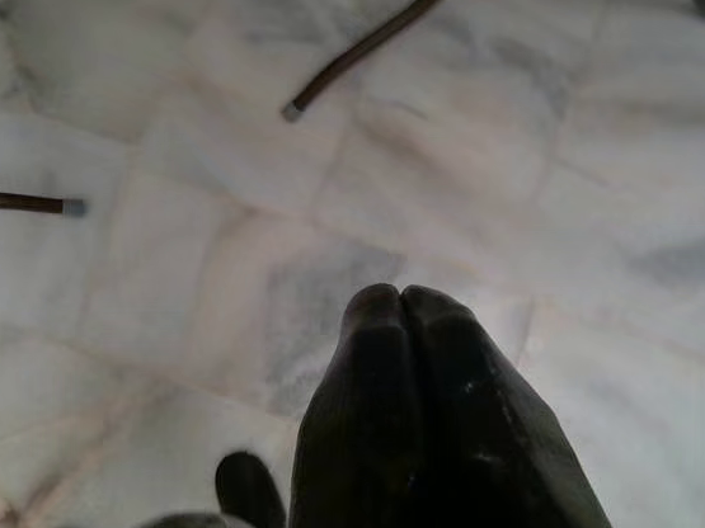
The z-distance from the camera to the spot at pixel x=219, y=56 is 823 mm.
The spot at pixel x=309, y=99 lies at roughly 721 mm from the camera.
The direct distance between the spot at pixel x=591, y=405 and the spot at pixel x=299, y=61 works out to 650 mm.
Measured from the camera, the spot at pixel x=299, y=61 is 798 mm away.
